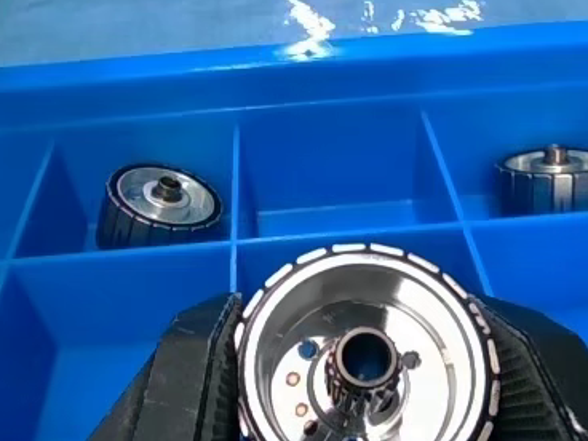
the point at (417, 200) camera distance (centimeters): 18.7
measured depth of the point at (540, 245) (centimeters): 15.2
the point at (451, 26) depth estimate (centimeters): 31.1
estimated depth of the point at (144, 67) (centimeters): 17.3
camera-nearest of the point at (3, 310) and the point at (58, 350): point at (3, 310)
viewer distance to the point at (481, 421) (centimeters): 7.8
